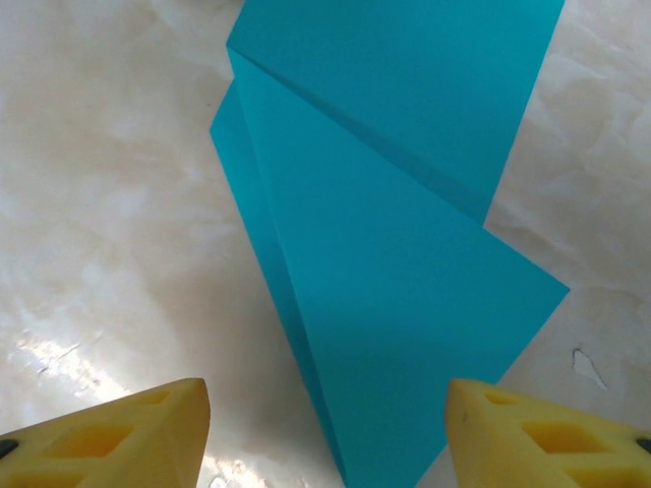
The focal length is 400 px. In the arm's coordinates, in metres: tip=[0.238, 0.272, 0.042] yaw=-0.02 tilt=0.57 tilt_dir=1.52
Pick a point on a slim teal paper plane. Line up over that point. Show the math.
Slim teal paper plane: at (364, 127)
Spot straight below the gripper: (326, 380)
Offset right in the picture ≈ 0.013 m
Offset up in the picture ≈ 0.080 m
Picture right, in the arm's axes = (cos(yaw), sin(yaw)) = (cos(-0.02), sin(-0.02)) = (1.000, -0.020)
Picture up, in the arm's axes = (-sin(yaw), cos(yaw)) = (0.020, 1.000)
Move = offset right × picture right + offset up × picture up = 0.013 × (1.000, -0.020) + 0.080 × (0.020, 1.000) = (0.015, 0.080) m
Goal = tip + move = (0.238, 0.272) + (0.015, 0.080) = (0.253, 0.352) m
Distance to move = √(0.015² + 0.080²) = 0.081 m
Lined up to begin with (within 0.02 m)? 0.081 ≥ 0.02, so no
